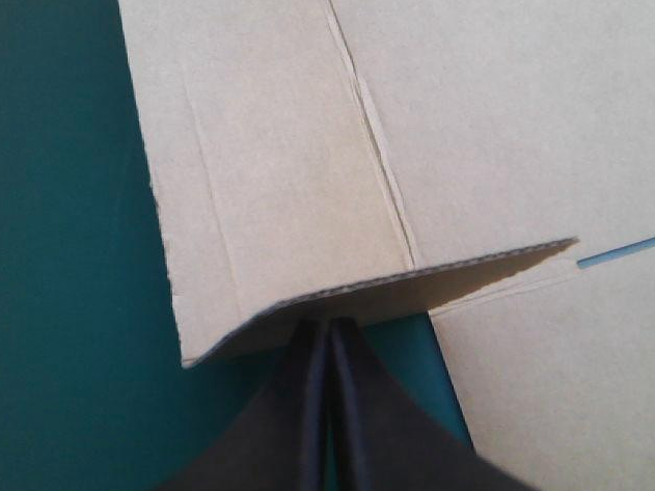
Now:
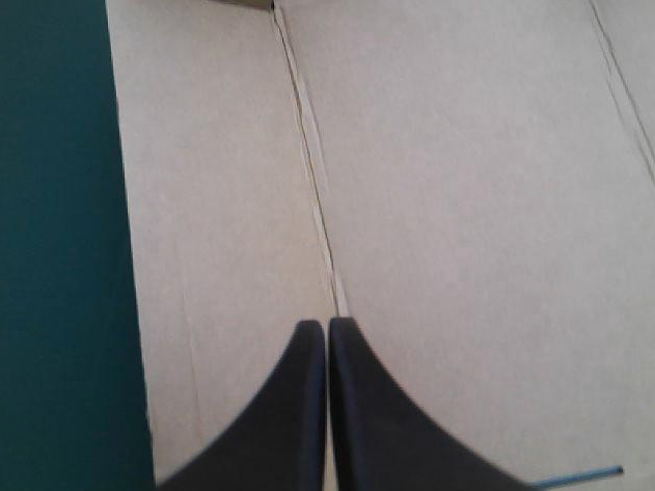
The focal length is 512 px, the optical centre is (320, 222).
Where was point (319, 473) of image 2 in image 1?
on the gripper
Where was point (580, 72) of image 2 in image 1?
out of view
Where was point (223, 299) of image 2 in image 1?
[230, 86]
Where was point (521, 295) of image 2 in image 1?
[582, 54]
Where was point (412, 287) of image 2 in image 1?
[449, 71]
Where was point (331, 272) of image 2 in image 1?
[355, 73]
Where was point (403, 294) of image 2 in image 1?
[439, 80]
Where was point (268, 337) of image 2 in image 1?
[285, 127]
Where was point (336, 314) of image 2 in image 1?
[364, 113]
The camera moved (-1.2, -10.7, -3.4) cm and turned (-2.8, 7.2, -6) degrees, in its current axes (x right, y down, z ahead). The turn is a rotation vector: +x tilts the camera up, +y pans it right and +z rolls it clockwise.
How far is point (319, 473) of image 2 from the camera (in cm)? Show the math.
In image 1: it moves with the camera, so can't triangulate
Depth by eye ≈ 6.5 cm
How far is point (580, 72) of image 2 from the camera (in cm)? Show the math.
In image 1: out of view, so can't triangulate
Depth by eye ≈ 27.8 cm
